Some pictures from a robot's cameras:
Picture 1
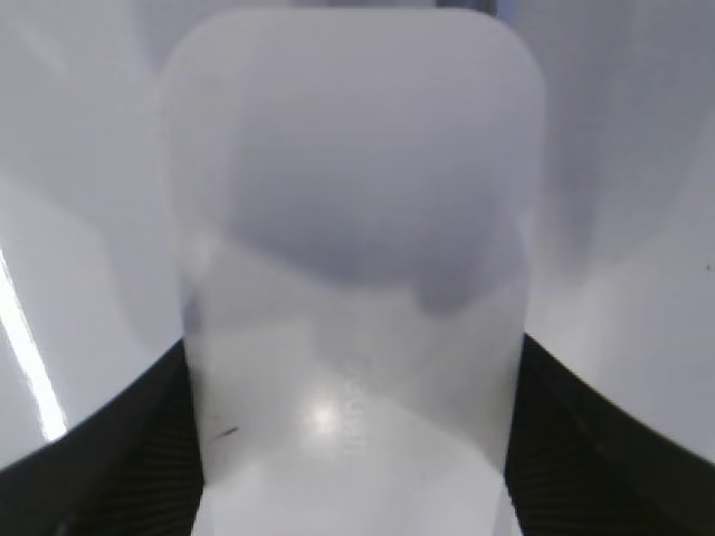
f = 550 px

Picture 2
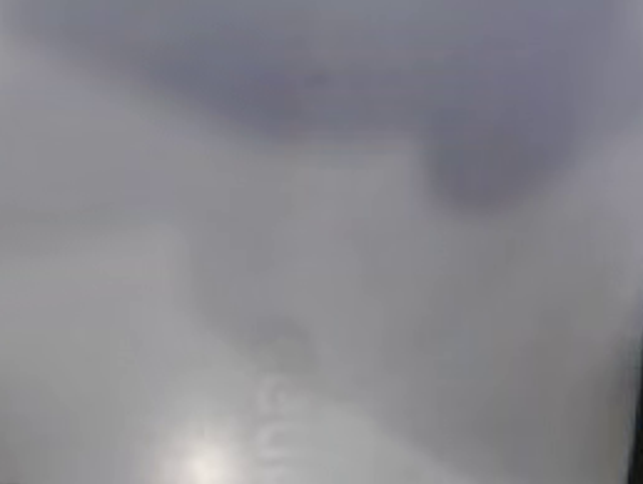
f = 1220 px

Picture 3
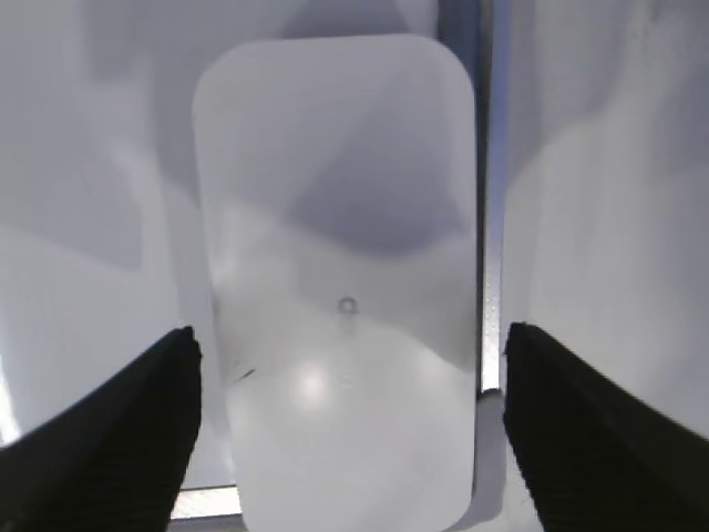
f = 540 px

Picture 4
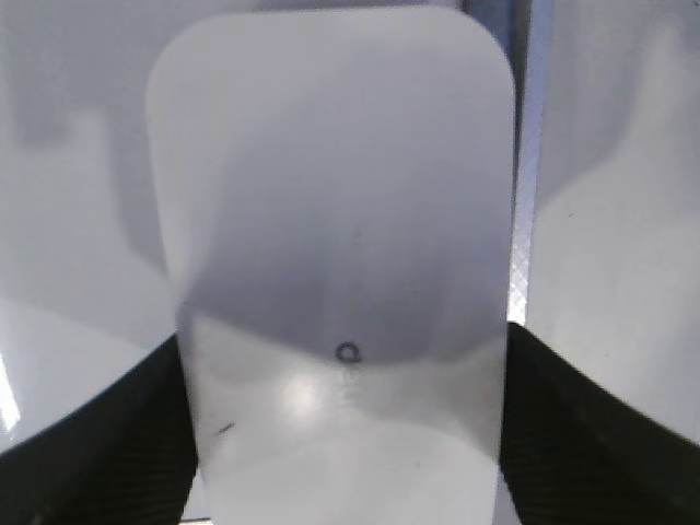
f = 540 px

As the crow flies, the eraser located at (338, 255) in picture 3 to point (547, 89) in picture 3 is 8.3cm.
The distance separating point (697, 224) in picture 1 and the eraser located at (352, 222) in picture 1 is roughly 13.7cm.
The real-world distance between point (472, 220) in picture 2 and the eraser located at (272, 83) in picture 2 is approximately 1.9cm.
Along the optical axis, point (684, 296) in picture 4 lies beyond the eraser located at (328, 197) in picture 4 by 6.6cm.
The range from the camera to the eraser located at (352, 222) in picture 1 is 9.0cm.
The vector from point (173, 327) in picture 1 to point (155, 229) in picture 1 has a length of 3.4cm.
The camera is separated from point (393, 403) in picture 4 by 10.1cm.
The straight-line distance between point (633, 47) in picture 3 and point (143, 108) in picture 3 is 14.0cm.
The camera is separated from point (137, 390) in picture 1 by 9.0cm.
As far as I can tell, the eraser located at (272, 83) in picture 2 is 9.0cm from the camera.
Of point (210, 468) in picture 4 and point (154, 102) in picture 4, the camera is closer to point (154, 102) in picture 4.
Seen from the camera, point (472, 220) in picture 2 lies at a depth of 9.6cm.
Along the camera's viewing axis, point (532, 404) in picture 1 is 9.5cm out.
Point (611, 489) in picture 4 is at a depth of 6.9cm.
